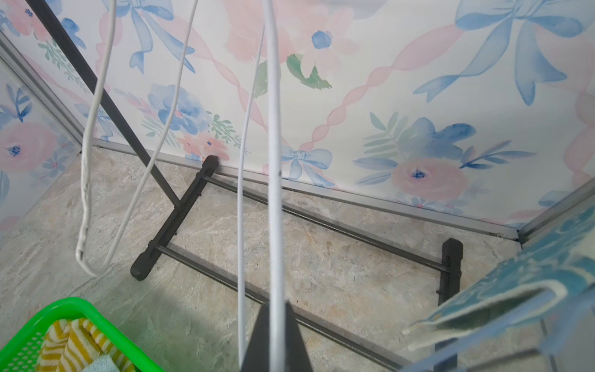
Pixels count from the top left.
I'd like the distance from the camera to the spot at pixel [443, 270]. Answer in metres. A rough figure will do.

about 0.52 metres

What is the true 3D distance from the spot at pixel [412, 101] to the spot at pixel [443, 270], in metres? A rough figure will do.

about 0.31 metres

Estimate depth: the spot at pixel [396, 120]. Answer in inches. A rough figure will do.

about 18 inches

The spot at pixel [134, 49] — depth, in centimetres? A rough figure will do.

about 48 centimetres

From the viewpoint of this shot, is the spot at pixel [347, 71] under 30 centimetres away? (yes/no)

no

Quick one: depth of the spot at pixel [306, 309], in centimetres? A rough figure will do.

about 49 centimetres

